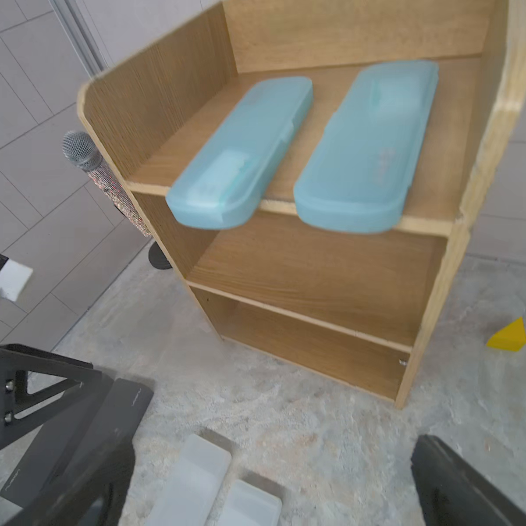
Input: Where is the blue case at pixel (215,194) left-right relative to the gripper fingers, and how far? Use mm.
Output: 46 mm to the left
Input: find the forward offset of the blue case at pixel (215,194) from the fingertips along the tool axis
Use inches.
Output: 6.4 in
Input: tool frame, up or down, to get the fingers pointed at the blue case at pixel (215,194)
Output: up
